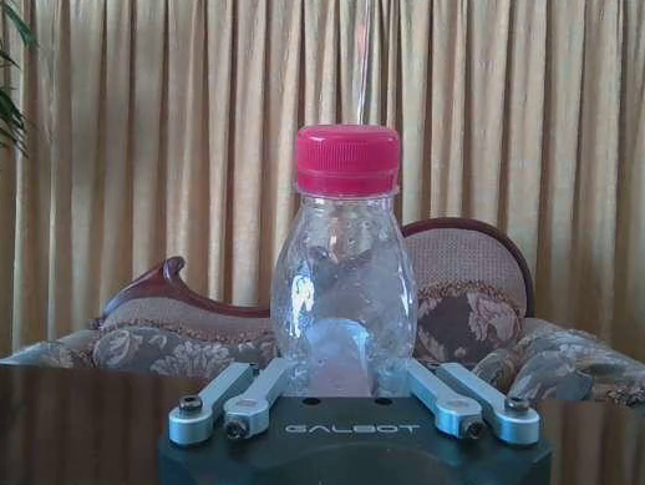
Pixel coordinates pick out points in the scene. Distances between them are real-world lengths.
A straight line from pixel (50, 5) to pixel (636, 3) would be 290 centimeters long.
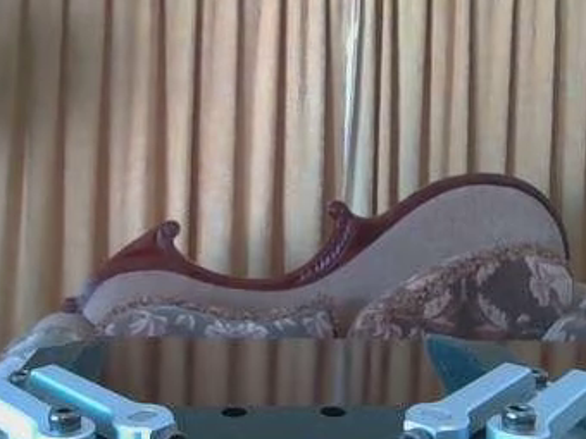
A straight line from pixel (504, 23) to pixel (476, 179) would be 96 centimeters long.
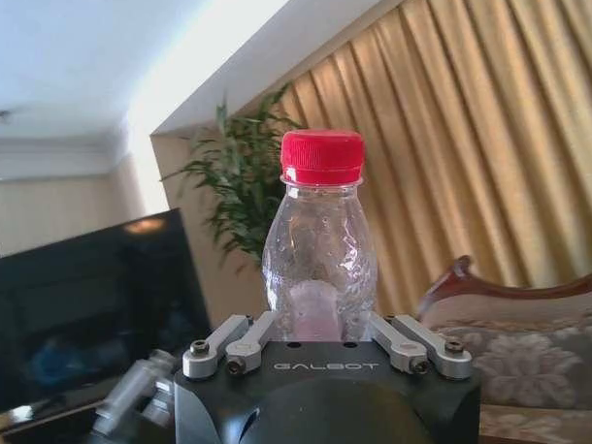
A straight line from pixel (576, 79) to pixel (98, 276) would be 277 centimeters long.
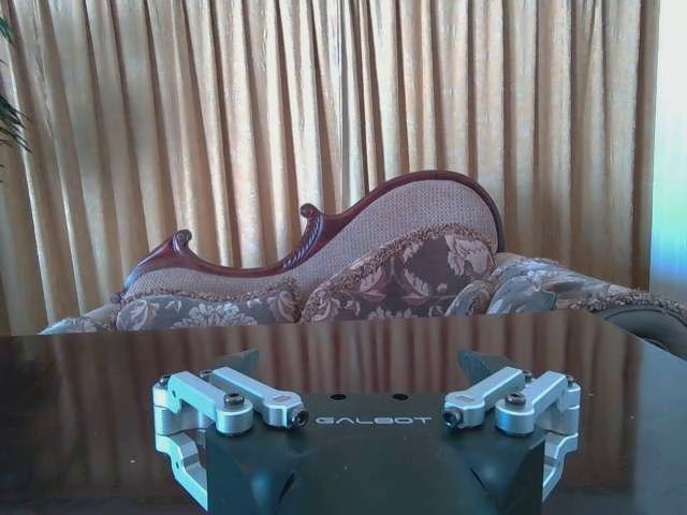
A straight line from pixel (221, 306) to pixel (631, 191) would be 218 centimeters long.
